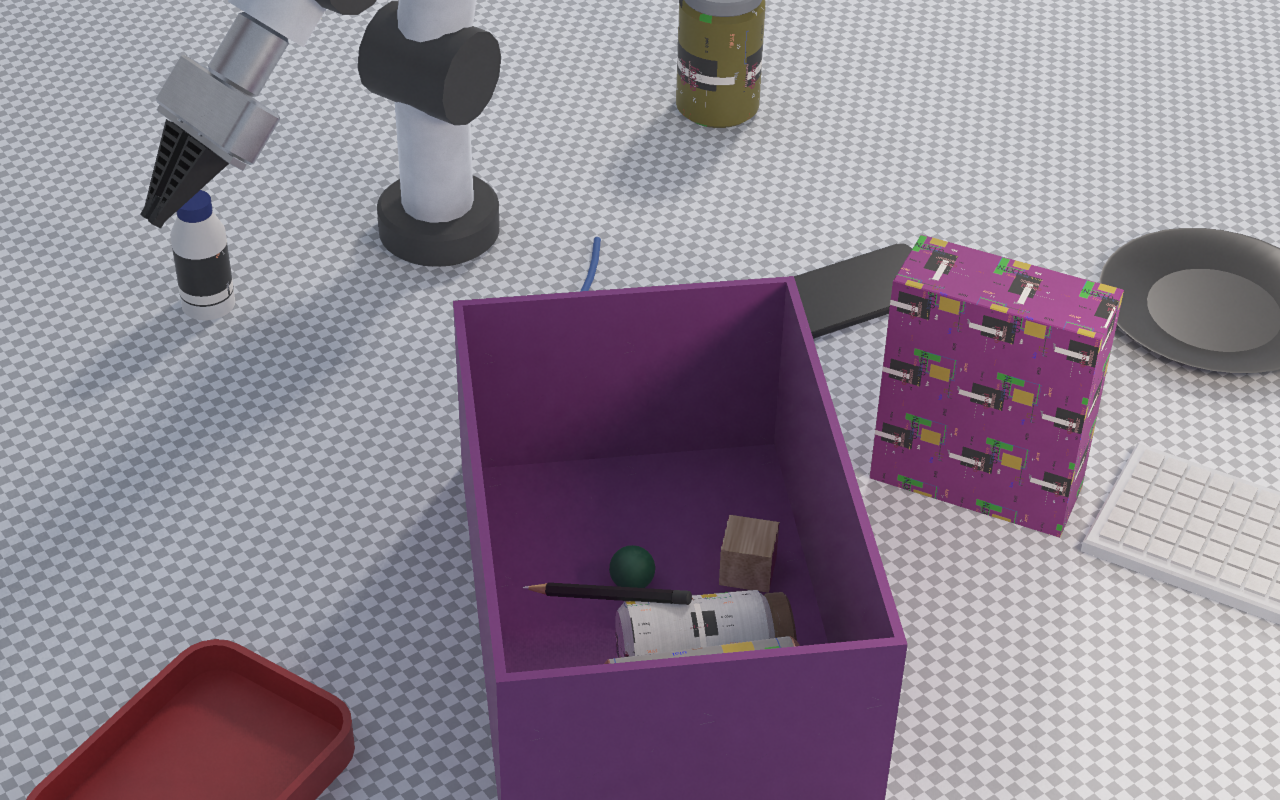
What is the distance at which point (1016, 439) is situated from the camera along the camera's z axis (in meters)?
1.61

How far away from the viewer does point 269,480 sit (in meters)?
1.69

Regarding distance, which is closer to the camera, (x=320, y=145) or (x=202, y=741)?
(x=202, y=741)

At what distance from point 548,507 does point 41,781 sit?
44.4 centimetres

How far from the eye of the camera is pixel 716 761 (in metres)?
1.39

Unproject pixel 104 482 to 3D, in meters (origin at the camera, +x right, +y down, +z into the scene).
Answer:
(-0.424, 0.065, 1.688)

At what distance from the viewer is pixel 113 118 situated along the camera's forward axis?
207.3 cm

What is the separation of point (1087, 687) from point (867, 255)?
0.52m

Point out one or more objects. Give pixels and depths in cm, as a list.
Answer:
- block [748,553]: 158.2 cm
- pencil [613,593]: 150.4 cm

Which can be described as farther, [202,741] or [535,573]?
[535,573]

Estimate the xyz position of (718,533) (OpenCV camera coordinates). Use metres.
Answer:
(0.061, 0.104, 1.652)

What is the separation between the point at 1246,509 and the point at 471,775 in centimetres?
64.3

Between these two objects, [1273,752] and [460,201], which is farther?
[460,201]

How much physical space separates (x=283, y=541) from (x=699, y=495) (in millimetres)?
326

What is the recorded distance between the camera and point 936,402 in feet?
5.34

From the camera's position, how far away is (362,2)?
1570 millimetres

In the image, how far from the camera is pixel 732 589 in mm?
1607

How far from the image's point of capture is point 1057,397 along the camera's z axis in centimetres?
157.4
